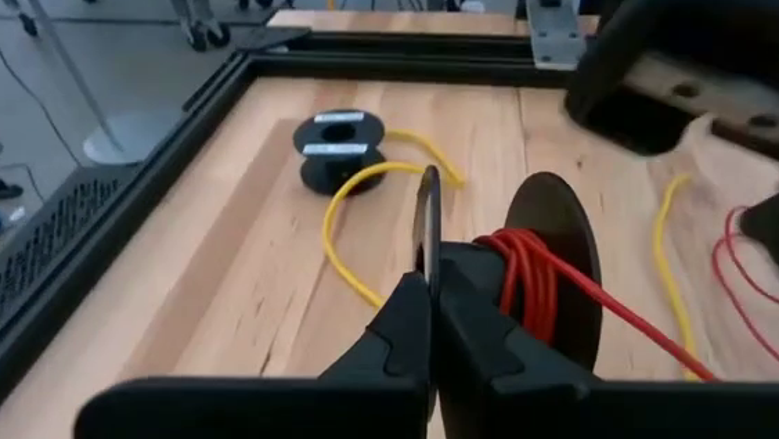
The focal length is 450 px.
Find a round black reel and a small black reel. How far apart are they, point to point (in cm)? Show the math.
Round black reel: pixel (548, 212), depth: about 11.7 cm
Small black reel: pixel (339, 137), depth: about 33.6 cm
Offset in the image plane: about 9.6 cm
Depth offset = 33.6 - 11.7 = 21.9 cm
Distance = sqrt(offset in the image plane^2 + depth offset^2) = sqrt(9.6^2 + 21.9^2) = 23.9 cm
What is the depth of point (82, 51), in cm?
236.0
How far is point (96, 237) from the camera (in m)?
0.285
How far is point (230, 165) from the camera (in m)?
0.364
